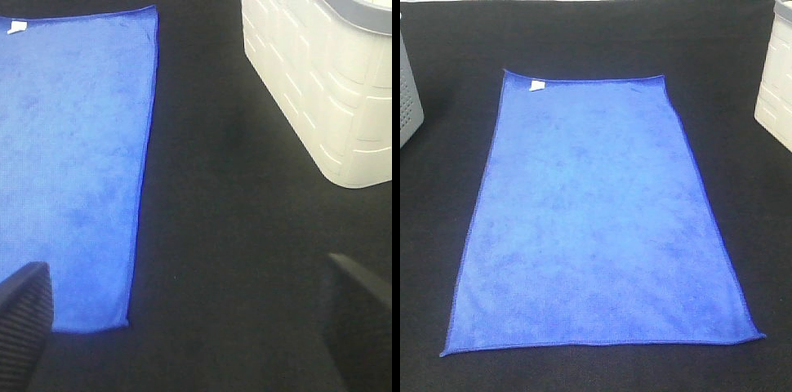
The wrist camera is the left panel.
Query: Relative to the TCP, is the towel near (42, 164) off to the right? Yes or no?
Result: No
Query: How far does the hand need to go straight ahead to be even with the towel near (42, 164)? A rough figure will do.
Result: 15 inches
